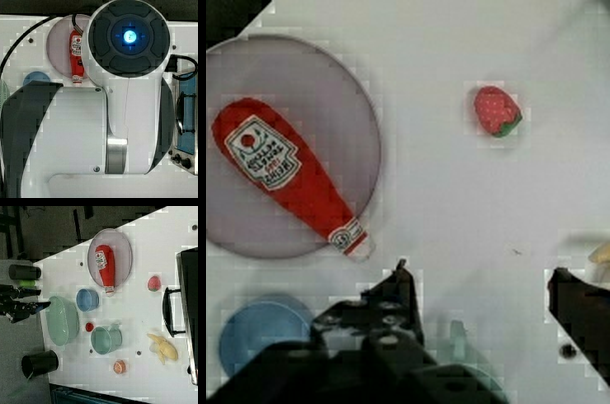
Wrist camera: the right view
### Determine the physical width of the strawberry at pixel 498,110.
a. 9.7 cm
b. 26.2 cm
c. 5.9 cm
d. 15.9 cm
c.

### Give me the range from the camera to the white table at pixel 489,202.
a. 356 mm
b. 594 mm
b.

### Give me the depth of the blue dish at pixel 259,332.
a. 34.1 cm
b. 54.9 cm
b.

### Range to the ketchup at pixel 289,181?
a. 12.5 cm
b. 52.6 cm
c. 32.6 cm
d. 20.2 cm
b.

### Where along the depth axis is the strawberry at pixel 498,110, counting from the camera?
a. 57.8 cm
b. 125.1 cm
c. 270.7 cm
a.

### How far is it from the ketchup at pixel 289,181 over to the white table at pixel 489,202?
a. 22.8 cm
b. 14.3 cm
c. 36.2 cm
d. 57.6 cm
a.

